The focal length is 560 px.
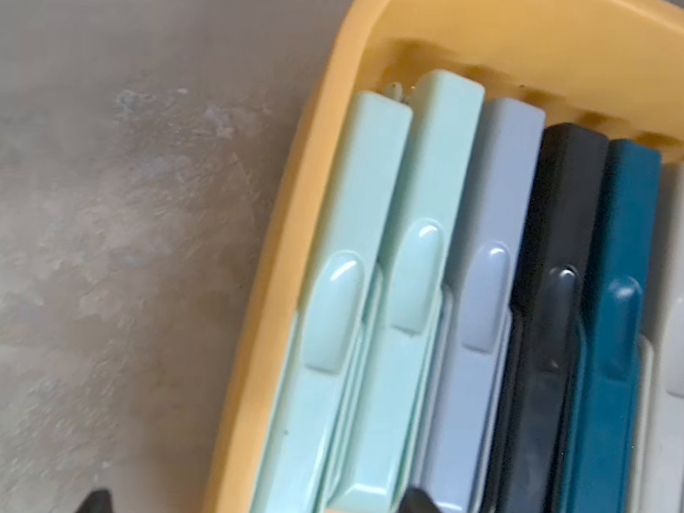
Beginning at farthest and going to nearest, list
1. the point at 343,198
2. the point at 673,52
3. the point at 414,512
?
the point at 673,52 > the point at 343,198 > the point at 414,512

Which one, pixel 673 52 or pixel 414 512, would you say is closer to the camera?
pixel 414 512

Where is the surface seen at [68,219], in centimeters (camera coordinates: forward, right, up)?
(17.8, -9.3, 1.2)

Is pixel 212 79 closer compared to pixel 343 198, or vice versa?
pixel 343 198

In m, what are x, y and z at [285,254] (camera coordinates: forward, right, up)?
(0.137, -0.015, 0.001)

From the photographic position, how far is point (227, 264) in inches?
7.84

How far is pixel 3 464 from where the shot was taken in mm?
174

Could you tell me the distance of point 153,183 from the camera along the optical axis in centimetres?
18.8

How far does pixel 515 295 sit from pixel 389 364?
0.06 meters

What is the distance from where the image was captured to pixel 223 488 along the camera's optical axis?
0.13 metres

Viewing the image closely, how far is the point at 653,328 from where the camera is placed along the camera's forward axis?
222mm

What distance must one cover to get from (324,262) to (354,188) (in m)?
0.02

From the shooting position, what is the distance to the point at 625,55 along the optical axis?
0.20m

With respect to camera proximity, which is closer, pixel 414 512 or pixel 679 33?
pixel 414 512

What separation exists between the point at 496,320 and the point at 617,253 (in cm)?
5.3

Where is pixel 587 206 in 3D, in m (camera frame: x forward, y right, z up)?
(0.206, 0.083, 0.017)

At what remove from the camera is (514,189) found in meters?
0.19

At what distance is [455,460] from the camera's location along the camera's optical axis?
19.2 cm

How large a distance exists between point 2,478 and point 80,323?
5.1cm

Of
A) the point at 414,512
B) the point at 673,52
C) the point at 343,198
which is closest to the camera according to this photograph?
the point at 414,512

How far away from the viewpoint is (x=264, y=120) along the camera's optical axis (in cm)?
20.3

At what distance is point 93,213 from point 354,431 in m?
0.11

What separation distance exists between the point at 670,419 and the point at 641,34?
0.13 meters
